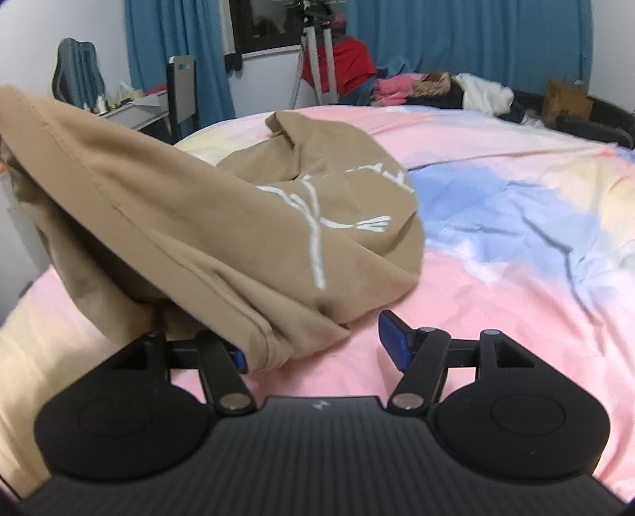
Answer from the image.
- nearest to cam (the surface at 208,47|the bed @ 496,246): the bed @ 496,246
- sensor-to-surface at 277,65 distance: 149.4 centimetres
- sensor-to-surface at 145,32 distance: 125.5 centimetres
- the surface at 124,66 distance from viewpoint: 133.6 centimetres
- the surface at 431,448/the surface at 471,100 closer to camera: the surface at 431,448
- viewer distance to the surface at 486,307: 22.4 centimetres
